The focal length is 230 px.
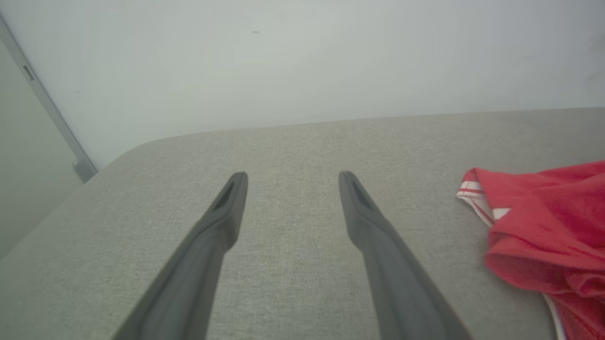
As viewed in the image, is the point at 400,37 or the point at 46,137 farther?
the point at 46,137

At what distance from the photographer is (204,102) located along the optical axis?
615mm

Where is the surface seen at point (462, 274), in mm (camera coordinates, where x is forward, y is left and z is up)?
(177, -126, -90)

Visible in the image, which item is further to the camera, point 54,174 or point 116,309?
point 54,174

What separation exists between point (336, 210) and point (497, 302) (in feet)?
0.475

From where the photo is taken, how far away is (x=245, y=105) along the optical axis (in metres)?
0.613

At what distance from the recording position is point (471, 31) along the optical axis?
0.508 meters

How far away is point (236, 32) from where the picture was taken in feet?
1.712

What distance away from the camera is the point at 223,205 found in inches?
3.34

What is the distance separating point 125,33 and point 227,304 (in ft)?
2.154

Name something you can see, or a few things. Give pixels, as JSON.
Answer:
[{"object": "garment", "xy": [543, 226]}]

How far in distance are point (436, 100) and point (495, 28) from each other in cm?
19.3

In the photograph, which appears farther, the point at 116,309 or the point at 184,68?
the point at 184,68

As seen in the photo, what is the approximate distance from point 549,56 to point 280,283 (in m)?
0.792

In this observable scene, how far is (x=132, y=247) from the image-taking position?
22.9cm

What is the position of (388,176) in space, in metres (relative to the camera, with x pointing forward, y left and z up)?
(0.278, -0.103, -0.018)

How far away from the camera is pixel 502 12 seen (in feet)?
1.590

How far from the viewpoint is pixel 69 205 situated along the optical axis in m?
0.314
